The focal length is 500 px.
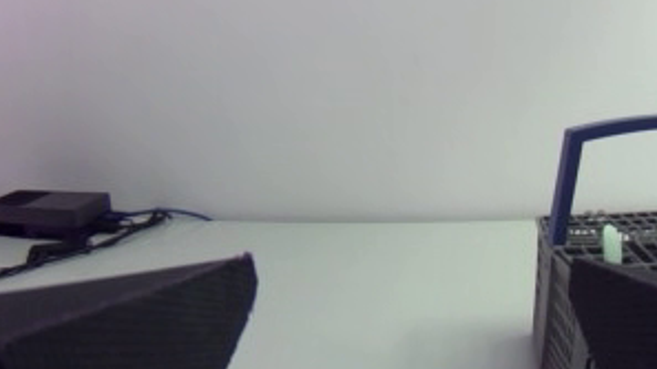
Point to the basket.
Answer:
(571, 336)

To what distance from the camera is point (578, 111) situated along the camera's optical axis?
0.724 meters

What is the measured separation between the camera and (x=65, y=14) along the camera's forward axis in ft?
2.695

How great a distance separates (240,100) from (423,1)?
0.334 metres

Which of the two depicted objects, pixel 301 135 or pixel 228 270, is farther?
pixel 301 135

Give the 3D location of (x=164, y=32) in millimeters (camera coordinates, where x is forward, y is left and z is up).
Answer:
(799, 287, 252)

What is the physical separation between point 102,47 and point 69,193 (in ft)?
0.882

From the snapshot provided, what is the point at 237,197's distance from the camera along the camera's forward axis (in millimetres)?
849

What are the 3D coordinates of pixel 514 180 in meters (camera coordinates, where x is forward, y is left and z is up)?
(0.767, -0.298, 0.005)

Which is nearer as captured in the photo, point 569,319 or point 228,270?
point 228,270

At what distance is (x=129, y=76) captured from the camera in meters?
0.828

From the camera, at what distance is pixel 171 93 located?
82.3 centimetres

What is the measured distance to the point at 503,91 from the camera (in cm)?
73.7

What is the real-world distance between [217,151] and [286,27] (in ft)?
0.772

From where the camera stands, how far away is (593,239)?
0.339 metres

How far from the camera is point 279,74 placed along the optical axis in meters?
0.786

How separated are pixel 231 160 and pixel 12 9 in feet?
1.917

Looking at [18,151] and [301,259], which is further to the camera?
[18,151]
